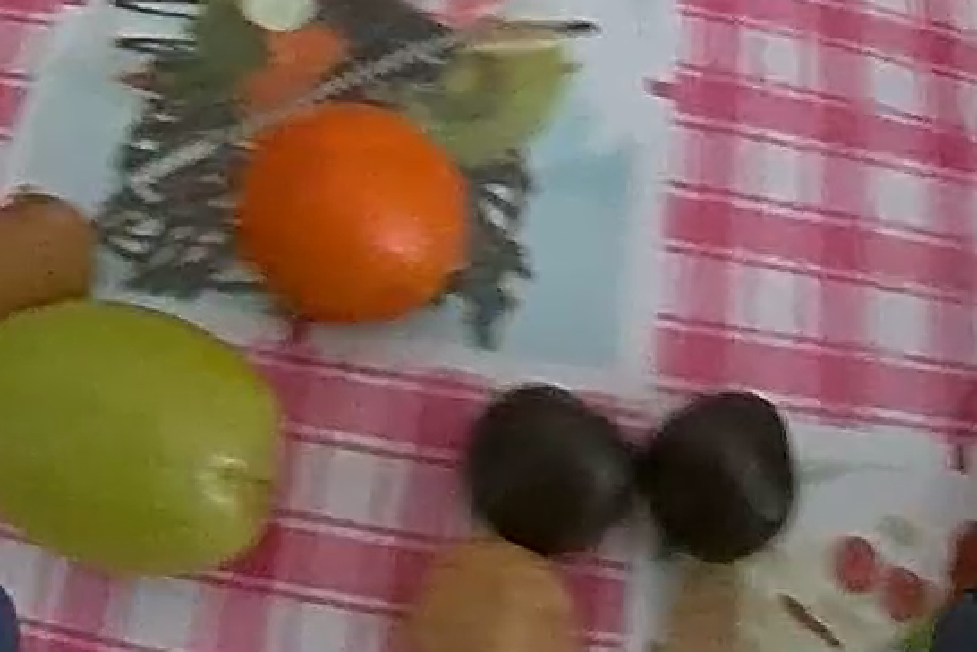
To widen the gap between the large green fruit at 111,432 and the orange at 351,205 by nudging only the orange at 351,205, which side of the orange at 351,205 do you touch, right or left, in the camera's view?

left

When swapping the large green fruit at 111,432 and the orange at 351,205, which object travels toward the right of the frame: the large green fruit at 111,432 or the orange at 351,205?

the large green fruit

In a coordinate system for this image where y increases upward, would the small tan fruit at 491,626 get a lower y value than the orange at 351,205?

yes

